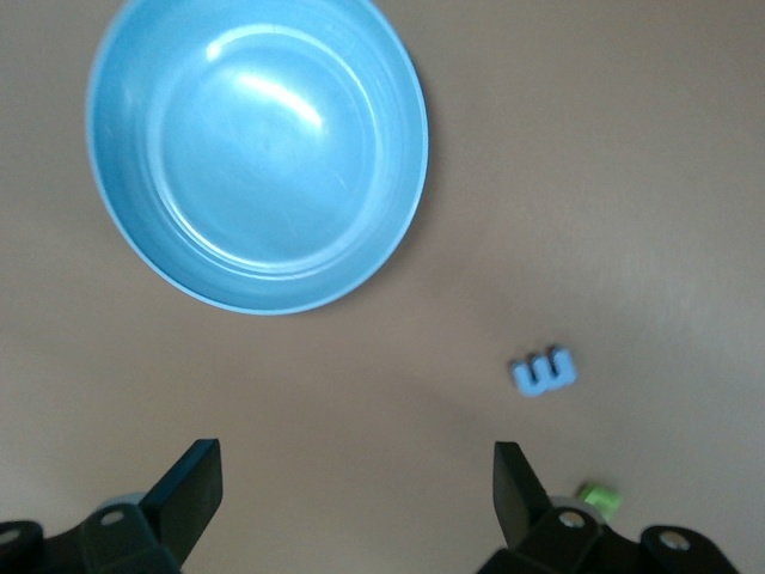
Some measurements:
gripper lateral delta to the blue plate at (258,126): left 6.7 centimeters
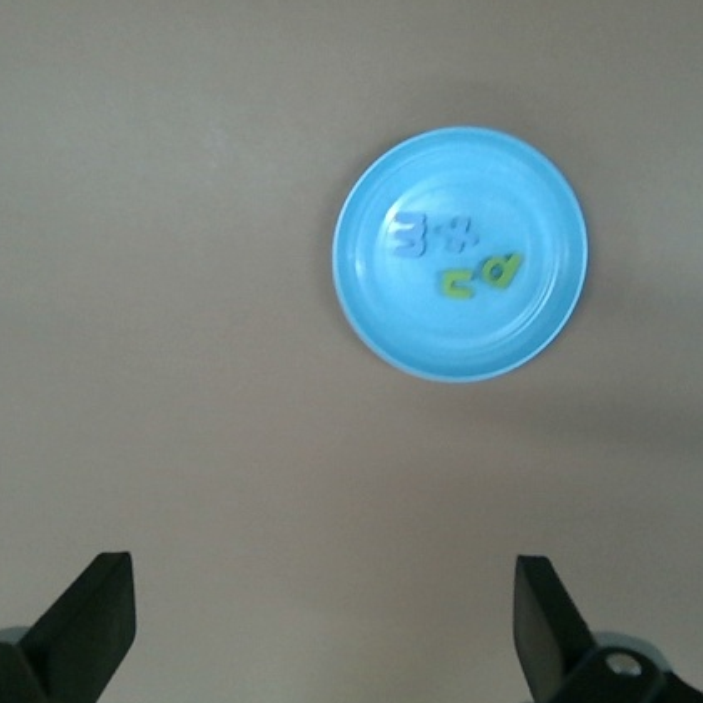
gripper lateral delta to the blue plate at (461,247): right 8.9 centimeters
